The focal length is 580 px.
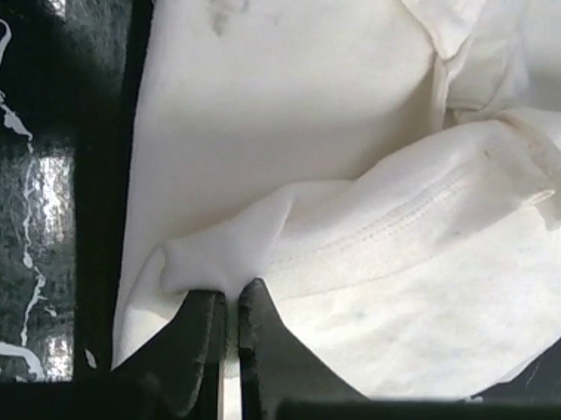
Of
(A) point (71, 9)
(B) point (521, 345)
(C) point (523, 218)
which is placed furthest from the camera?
(B) point (521, 345)

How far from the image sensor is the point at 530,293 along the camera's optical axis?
0.273m

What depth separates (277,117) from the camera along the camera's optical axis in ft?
0.576

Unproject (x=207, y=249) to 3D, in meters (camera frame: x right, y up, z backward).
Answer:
(-0.018, -0.009, -0.138)

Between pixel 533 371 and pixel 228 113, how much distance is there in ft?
1.084

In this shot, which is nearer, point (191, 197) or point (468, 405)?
point (468, 405)

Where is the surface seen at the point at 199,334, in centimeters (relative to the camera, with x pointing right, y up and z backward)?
(-1.4, -2.1, -9.7)

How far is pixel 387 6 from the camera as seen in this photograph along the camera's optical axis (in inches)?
6.82

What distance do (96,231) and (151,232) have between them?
0.017 meters

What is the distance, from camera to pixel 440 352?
0.274 m

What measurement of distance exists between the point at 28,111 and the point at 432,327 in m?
0.194

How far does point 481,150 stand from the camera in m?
0.190

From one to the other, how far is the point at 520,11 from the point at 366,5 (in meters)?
0.065

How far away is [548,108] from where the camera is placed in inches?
9.21

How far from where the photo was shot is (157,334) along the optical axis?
0.097m

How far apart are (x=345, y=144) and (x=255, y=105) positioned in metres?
0.036

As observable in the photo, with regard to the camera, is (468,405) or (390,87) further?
(390,87)

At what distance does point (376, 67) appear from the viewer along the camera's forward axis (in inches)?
7.16

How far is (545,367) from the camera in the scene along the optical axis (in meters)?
0.410

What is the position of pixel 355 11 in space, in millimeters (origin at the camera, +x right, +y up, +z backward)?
(22, 58, -170)

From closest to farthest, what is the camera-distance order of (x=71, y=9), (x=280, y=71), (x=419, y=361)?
(x=71, y=9) < (x=280, y=71) < (x=419, y=361)

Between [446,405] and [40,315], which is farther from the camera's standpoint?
[40,315]

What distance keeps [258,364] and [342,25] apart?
0.382 ft
